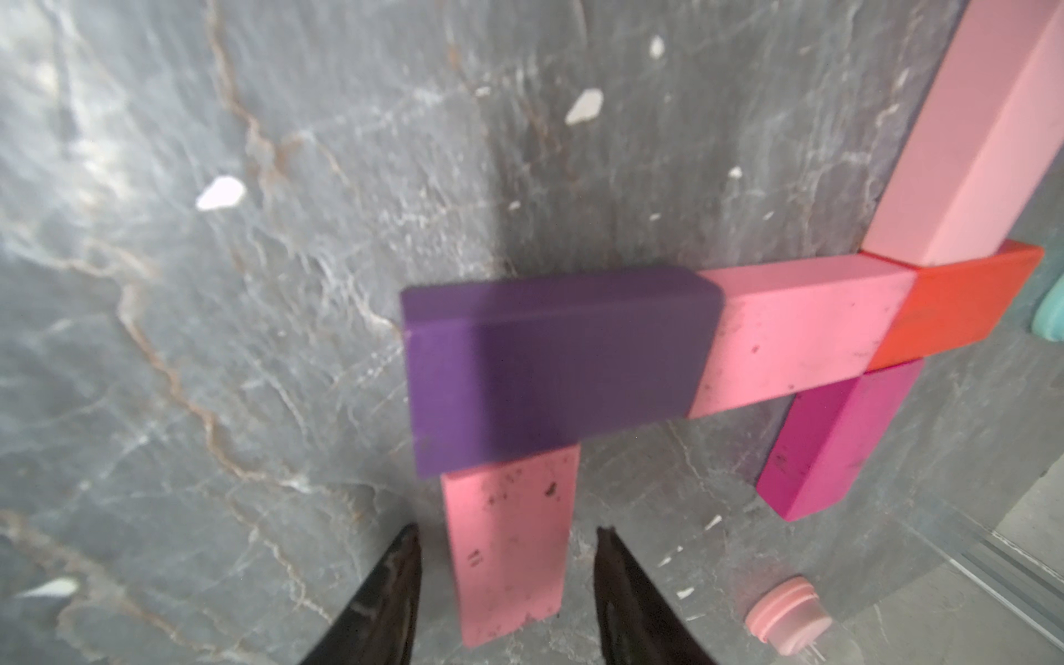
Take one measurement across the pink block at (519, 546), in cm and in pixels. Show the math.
Physical size ~ 2.8 cm
Endpoints: (451, 556), (568, 540)
Size in pixels = sqrt((568 - 451)**2 + (556 - 540)**2) = 118 px
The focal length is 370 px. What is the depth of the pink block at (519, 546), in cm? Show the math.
Depth = focal length * physical size / size in pixels = 370 * 2.8 / 118 = 8.8 cm
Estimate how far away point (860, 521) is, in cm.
20.8
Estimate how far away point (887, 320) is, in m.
0.094
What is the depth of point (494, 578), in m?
0.087
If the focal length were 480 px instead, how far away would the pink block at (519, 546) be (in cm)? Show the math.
Depth = focal length * physical size / size in pixels = 480 * 2.8 / 118 = 11.4 cm
